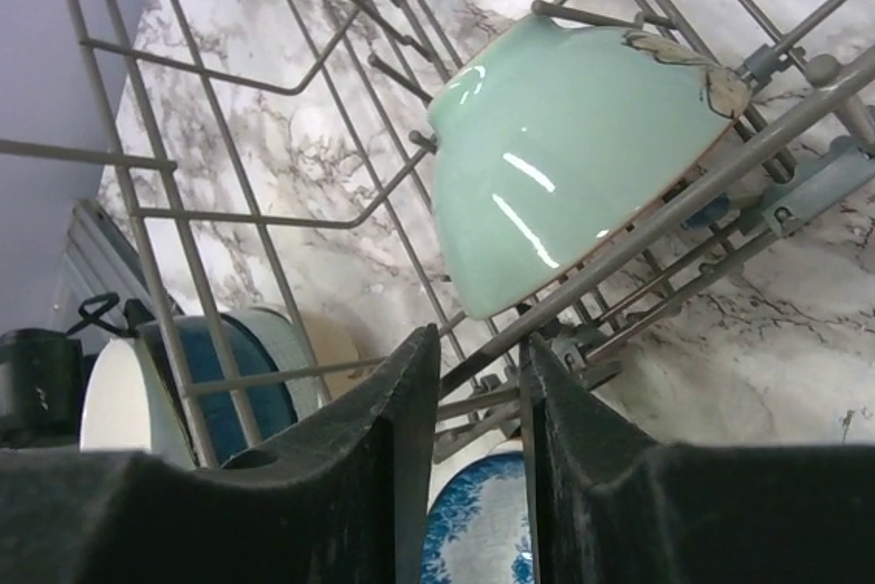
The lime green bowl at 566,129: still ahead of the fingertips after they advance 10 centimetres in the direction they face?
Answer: No.
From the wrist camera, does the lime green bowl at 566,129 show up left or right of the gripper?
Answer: Right.
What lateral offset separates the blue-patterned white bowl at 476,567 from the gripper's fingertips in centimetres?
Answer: Left: 0.5 centimetres.
